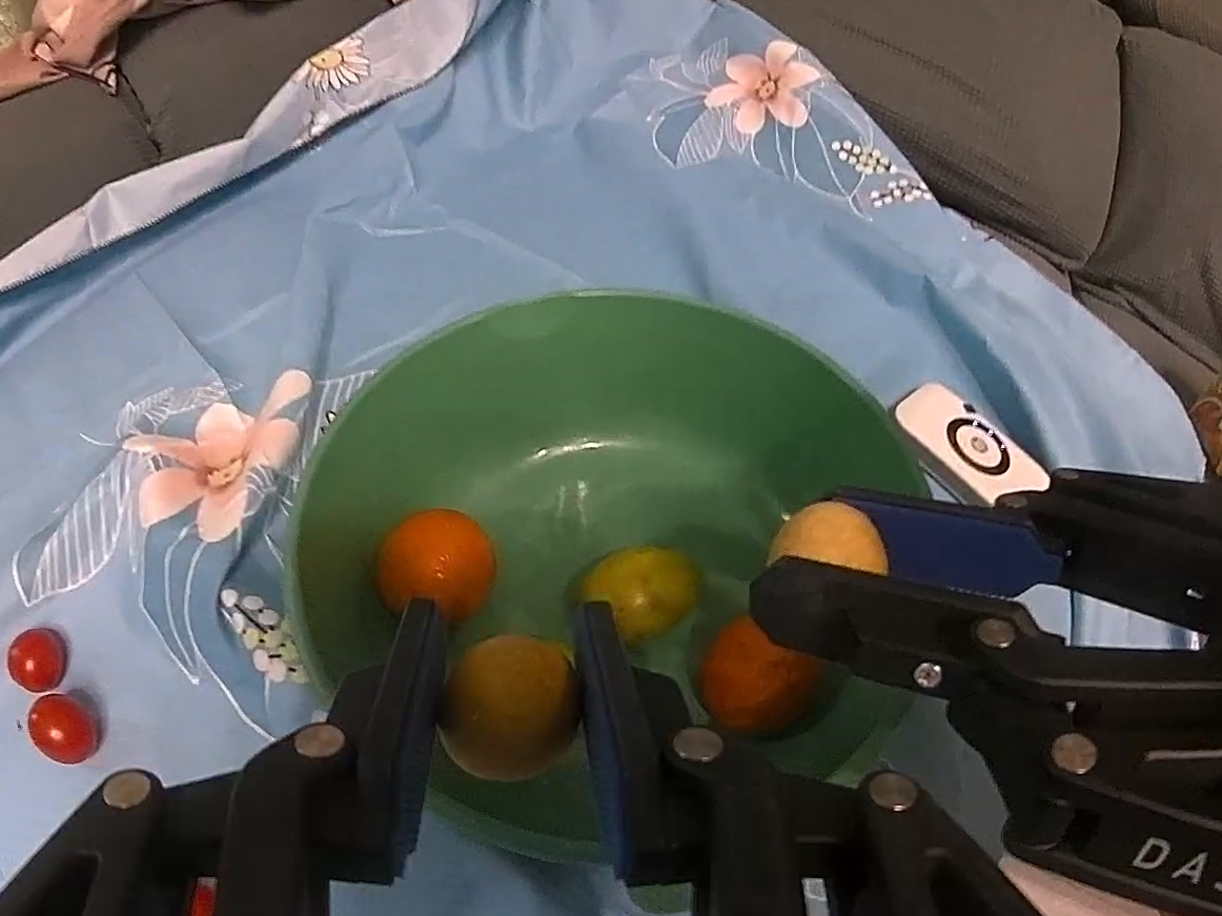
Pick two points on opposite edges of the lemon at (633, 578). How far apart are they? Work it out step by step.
Real size: about 3.5 cm
Edge pixels: (609, 554), (678, 622)
Size in the image = sqrt((678 - 609)^2 + (622 - 554)^2) = 97 px
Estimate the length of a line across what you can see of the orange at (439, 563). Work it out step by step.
Real size: about 4.3 cm
Edge pixels: (378, 552), (496, 574)
Size in the image = sqrt((496 - 378)^2 + (574 - 552)^2) = 120 px
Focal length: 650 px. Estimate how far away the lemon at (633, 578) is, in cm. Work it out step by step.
Distance = focal length * real size / size in the image = 650 * 3.5 / 97 = 23.5 cm
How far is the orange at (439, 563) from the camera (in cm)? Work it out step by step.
Distance = focal length * real size / size in the image = 650 * 4.3 / 120 = 23.3 cm
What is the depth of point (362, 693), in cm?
9.3
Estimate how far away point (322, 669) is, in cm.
15.9
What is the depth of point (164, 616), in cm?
23.6
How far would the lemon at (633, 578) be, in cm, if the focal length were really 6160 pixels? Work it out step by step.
Distance = focal length * real size / size in the image = 6160 * 3.5 / 97 = 222.3 cm
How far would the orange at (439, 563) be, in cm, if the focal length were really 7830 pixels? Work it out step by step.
Distance = focal length * real size / size in the image = 7830 * 4.3 / 120 = 280.6 cm
